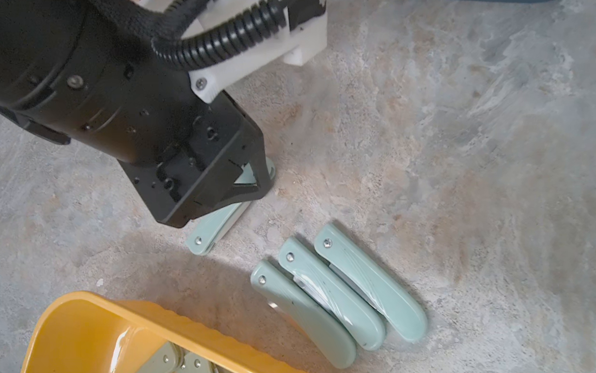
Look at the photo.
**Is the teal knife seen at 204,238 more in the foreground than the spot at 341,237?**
nope

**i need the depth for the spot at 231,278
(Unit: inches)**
10.8 inches

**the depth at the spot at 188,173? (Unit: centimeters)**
18.3 centimeters

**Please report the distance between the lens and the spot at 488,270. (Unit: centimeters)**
19.5 centimeters

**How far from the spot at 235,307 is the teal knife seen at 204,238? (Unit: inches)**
2.4 inches

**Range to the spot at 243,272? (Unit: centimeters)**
27.0 centimeters

